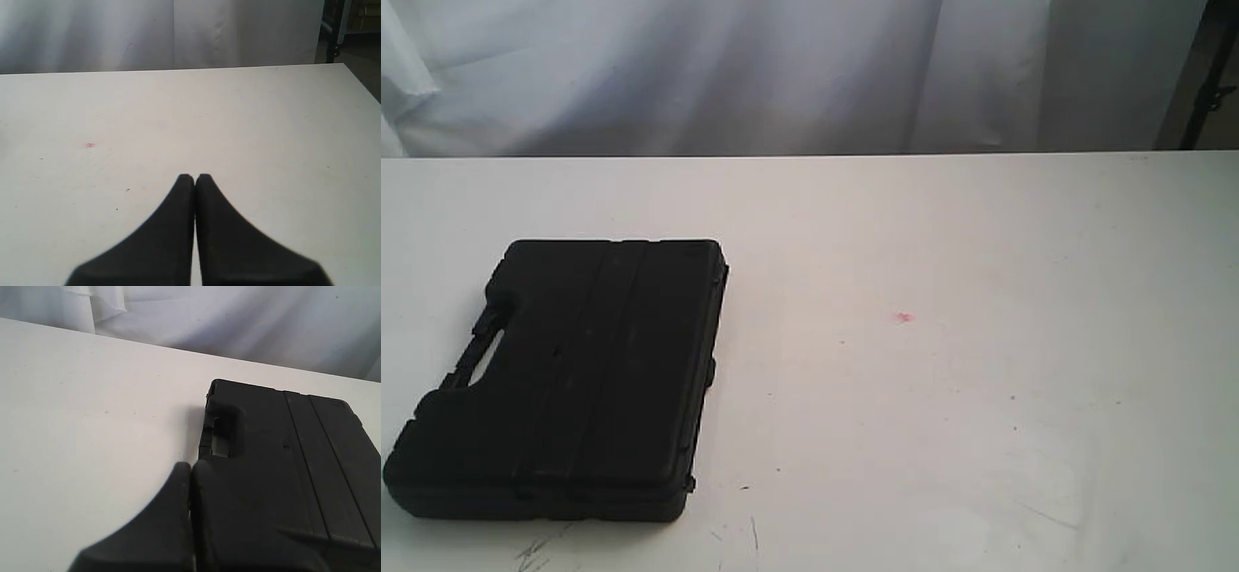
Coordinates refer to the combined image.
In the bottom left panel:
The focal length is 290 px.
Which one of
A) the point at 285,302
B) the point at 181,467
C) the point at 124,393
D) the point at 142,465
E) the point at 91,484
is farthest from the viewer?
the point at 285,302

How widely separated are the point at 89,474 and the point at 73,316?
575 millimetres

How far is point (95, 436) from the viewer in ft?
1.32

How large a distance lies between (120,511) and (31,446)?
6.07 inches

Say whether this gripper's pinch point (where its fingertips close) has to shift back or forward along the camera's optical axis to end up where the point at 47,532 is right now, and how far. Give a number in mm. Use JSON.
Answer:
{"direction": "forward", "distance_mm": 165}

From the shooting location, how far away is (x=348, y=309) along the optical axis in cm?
76.6

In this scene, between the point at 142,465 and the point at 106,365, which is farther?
the point at 106,365

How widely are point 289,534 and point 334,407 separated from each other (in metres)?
0.25

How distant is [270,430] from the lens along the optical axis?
1.173ft

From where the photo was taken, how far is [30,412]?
0.42m

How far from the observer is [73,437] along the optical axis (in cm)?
39.4

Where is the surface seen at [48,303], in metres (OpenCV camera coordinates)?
(-0.366, -0.292, 0.770)

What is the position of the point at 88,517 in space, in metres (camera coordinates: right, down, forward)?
(-0.102, 0.104, 0.301)

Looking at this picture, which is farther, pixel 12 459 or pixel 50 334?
pixel 50 334

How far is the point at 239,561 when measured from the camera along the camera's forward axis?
2.06 inches

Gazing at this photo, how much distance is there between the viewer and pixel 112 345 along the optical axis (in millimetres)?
653

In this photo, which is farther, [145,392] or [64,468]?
[145,392]

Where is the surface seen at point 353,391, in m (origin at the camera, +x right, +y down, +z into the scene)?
(0.340, -0.051, 0.613)

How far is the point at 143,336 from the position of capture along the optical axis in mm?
861

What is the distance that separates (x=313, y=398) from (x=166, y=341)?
519 mm

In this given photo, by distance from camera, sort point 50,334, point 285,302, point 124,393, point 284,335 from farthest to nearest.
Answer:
point 284,335 > point 285,302 > point 50,334 > point 124,393

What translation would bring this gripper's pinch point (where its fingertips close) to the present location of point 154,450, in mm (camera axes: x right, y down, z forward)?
(-49, 15, 273)

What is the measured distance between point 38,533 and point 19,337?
0.49m

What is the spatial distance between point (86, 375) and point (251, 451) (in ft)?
1.14

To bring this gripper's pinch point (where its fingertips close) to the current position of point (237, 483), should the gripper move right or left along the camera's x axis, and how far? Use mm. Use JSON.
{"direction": "right", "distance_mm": 44}

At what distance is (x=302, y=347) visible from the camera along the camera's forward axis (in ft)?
2.75

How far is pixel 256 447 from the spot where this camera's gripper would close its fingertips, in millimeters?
220
